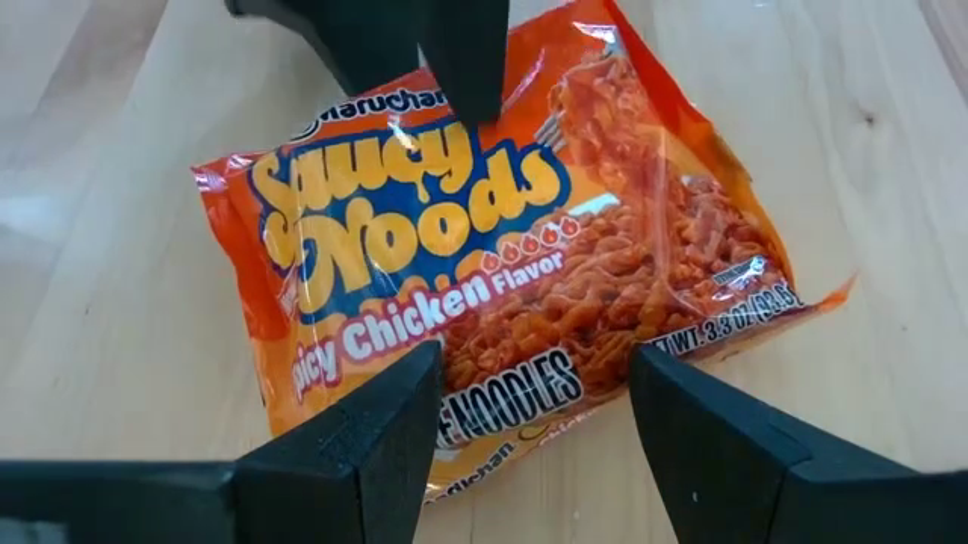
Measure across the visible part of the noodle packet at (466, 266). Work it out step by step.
Actual size ≈ 12.7 cm
Endpoints: (256, 361), (728, 149)
Size in the image = √((728 − 256)² + (361 − 149)²) = 517 px
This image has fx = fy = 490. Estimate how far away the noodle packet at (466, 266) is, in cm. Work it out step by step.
Distance = focal length × actual size ÷ size in the image = 490 × 12.7 ÷ 517 = 12.0 cm
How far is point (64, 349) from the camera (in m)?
0.16
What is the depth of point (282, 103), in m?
0.18
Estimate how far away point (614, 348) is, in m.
0.11
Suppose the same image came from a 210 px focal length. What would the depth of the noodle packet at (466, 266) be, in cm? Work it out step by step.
Distance = focal length × actual size ÷ size in the image = 210 × 12.7 ÷ 517 = 5.2 cm
